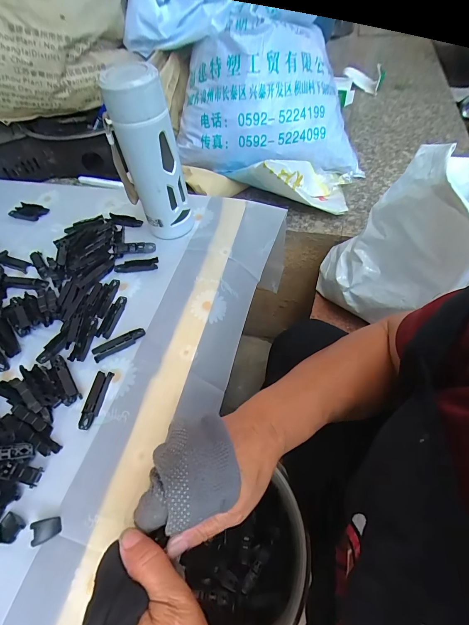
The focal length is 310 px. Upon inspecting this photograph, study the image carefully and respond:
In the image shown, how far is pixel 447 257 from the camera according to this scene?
0.387m

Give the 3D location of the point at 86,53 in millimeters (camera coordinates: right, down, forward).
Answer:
(-288, -506, 612)

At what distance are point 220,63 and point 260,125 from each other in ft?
0.442

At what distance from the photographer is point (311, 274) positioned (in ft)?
2.336

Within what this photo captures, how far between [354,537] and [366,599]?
0.033m

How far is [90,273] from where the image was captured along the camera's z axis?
0.441m

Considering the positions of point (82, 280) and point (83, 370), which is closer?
point (83, 370)

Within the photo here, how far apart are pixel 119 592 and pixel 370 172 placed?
828 millimetres

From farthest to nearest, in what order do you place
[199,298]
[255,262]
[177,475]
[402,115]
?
[402,115] → [255,262] → [199,298] → [177,475]

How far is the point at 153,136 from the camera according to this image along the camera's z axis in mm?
372

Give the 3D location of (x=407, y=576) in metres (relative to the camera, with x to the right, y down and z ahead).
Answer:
(0.097, 0.148, 0.176)

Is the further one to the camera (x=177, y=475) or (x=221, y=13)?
(x=221, y=13)

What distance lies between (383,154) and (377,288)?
494 millimetres

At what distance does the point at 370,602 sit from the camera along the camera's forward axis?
0.189m

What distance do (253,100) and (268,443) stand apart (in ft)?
2.041

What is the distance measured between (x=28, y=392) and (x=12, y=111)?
0.605 metres

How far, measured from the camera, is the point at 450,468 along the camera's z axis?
7.20 inches

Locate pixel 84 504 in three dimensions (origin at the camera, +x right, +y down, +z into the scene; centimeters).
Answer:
(-14.1, 18.1, 29.5)

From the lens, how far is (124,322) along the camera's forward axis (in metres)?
0.410

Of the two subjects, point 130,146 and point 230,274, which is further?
point 230,274

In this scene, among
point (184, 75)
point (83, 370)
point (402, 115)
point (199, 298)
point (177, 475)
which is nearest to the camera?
point (177, 475)

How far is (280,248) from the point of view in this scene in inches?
24.57

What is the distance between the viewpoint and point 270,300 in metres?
0.815
